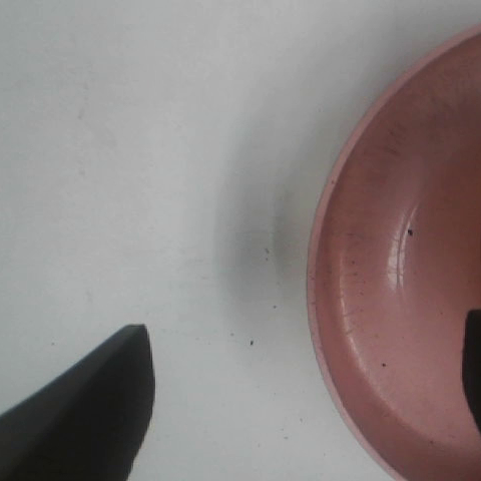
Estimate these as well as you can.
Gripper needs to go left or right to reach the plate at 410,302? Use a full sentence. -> To grasp the plate at 410,302, the jaws have to slide right.
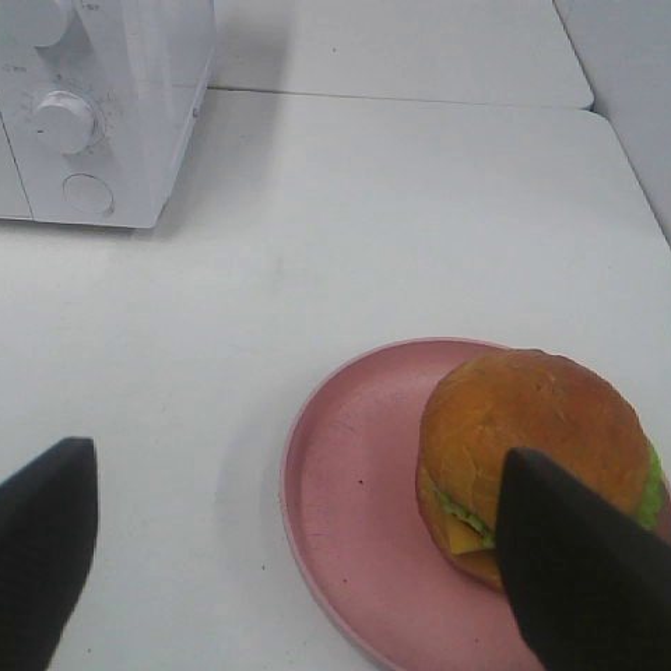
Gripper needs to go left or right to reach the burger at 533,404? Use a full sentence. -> To grasp the burger at 533,404, the jaws have to slide right.
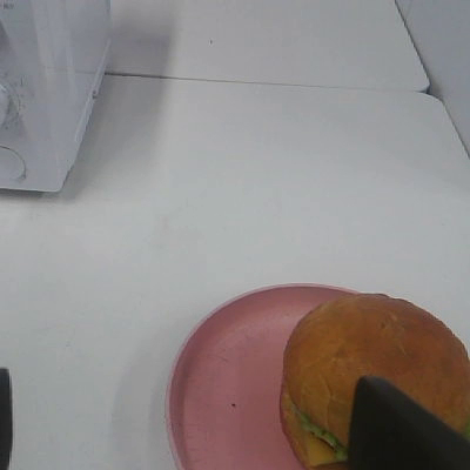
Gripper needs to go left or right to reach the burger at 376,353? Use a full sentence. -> To grasp the burger at 376,353, the jaws have to slide right.
